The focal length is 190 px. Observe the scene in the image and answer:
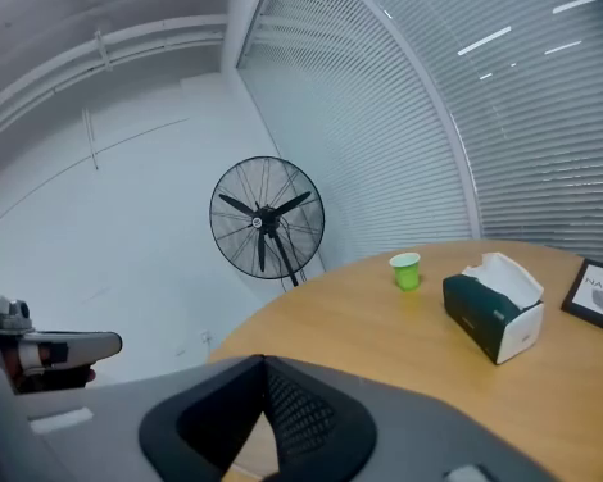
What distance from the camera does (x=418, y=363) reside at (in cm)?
25.4

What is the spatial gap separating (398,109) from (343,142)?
1.083 feet

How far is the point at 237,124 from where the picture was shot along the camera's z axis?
150.4cm

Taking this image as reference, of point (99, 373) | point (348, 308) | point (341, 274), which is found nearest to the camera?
point (348, 308)

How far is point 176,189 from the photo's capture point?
1280mm

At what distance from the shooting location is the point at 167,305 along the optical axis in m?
1.202

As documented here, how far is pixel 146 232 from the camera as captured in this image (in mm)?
1164

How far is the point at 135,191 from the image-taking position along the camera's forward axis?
1132mm

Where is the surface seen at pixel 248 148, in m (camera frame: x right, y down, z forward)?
(-0.422, -0.792, 1.532)

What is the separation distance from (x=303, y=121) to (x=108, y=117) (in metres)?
1.602

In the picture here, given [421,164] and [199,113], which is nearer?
[421,164]

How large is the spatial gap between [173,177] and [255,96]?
2.947 feet

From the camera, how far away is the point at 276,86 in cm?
112.0

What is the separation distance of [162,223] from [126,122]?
0.957 m

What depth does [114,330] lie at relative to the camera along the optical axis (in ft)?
3.202

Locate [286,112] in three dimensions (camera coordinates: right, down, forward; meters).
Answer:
(-0.069, -0.840, 1.166)

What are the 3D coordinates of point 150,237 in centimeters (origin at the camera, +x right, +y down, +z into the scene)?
(-110.4, -5.0, 117.6)

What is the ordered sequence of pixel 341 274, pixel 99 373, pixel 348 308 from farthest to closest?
pixel 99 373
pixel 341 274
pixel 348 308

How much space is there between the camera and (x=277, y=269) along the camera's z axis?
1.297 m

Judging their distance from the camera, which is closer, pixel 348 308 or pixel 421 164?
pixel 348 308

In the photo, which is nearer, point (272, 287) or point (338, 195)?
point (338, 195)

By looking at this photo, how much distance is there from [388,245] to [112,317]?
1951 mm

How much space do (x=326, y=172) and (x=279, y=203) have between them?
0.334 metres
